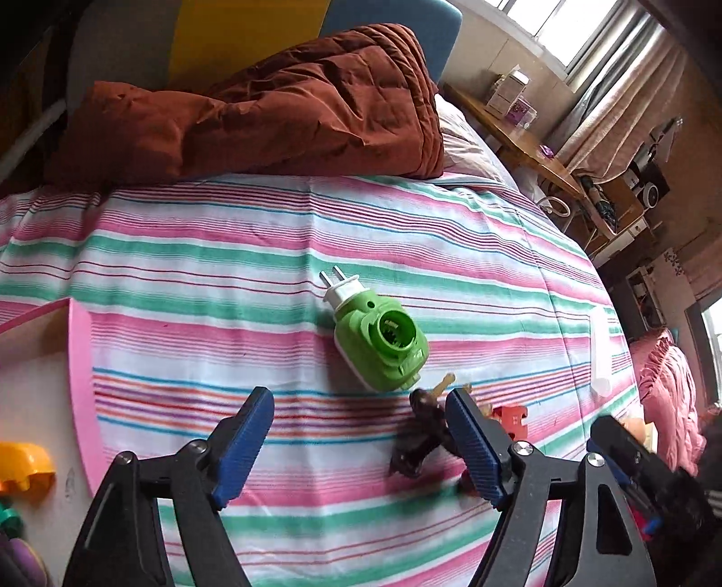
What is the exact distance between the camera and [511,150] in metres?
0.600

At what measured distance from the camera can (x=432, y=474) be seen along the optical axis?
16.8cm

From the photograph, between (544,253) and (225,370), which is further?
(544,253)

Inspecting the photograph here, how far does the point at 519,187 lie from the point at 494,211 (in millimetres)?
637

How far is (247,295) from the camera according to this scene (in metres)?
0.179

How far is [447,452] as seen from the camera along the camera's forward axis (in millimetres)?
179

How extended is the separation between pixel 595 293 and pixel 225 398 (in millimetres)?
619

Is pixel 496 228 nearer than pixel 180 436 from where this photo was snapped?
No

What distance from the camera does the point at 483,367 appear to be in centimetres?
22.4

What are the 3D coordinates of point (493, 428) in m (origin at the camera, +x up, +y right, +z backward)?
(-0.041, 0.048, -0.085)

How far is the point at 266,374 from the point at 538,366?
10.57 inches

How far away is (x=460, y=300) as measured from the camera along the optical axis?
24.9 centimetres

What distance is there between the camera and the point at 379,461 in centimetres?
16.2

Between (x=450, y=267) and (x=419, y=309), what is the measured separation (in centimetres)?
7.0

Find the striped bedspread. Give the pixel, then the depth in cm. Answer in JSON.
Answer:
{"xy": [203, 271], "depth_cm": 17.5}

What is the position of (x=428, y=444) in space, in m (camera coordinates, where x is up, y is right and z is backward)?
(-0.081, 0.044, -0.158)

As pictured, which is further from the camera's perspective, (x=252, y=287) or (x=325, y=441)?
(x=252, y=287)

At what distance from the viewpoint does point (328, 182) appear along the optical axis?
0.255 metres
